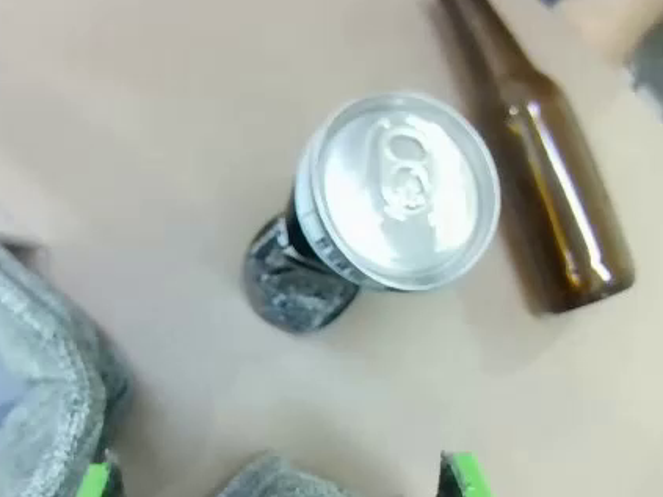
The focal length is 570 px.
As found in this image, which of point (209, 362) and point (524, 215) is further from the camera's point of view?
point (524, 215)

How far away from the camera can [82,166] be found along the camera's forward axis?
0.252 m

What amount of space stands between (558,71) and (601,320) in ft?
0.524

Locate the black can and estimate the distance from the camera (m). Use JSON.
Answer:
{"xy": [389, 203], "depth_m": 0.148}

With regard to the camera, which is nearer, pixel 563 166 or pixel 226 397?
pixel 226 397

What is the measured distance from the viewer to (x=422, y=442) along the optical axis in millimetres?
261

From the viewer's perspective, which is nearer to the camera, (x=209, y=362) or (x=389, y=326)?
(x=209, y=362)

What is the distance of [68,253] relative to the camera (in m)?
0.241

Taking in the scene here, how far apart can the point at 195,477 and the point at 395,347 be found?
0.111 metres

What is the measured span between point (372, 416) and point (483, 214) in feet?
0.449

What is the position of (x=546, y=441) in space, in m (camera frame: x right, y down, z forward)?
(0.116, 0.099, 0.279)

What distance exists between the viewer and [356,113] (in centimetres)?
15.1

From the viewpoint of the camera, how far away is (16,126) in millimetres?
248

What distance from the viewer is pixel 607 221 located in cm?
26.8

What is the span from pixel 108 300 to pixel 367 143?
15.0cm

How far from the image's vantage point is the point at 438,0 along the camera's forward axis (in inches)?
13.06

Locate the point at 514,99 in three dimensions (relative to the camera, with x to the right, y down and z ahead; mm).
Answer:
(96, -78, 284)

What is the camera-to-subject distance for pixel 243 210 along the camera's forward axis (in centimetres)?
26.7
